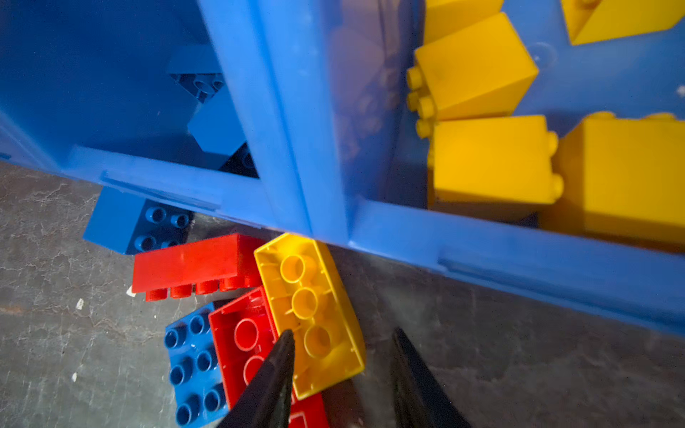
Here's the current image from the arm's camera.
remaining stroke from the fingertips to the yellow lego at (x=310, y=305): 1.8 cm
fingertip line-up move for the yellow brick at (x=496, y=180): Right 5.6 cm / up 5.8 cm
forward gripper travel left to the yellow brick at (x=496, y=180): 1.9 cm
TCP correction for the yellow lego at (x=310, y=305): Left 1.4 cm / up 0.2 cm
